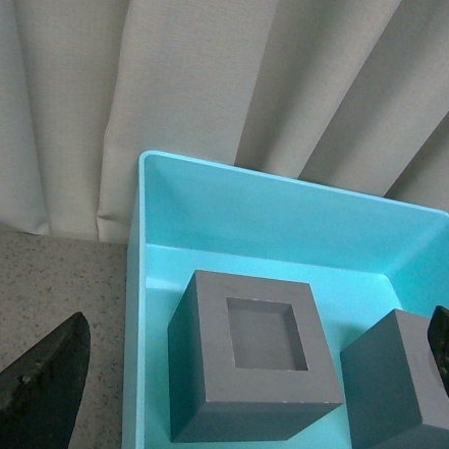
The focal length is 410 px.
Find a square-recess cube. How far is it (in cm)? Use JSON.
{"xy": [253, 377], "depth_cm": 23.4}
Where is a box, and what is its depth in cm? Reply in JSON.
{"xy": [373, 257], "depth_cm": 44.6}
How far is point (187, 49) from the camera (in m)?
0.241
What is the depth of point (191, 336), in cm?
25.7
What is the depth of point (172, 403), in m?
0.282
